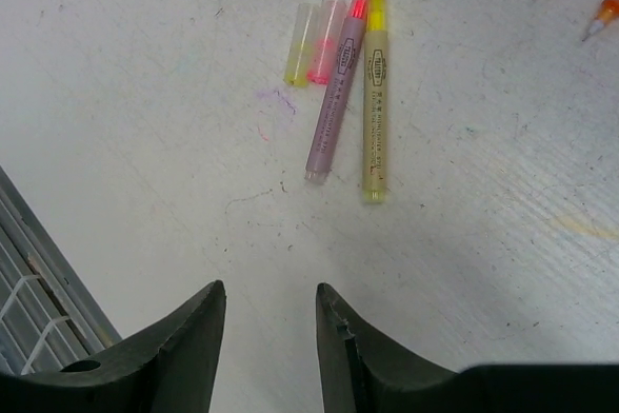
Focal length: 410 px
- Left/right offset of the slim yellow plastic pen at (x=376, y=45) with respect to the end effector? (Unit: centimeters)
- Right 4.8 centimeters.
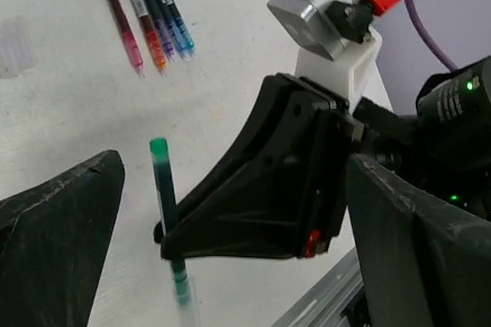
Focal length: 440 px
- Left/right offset of the red pen at (x=129, y=42) with respect to the end effector? (Unit: centimeters)
- Left 11.1 centimeters.
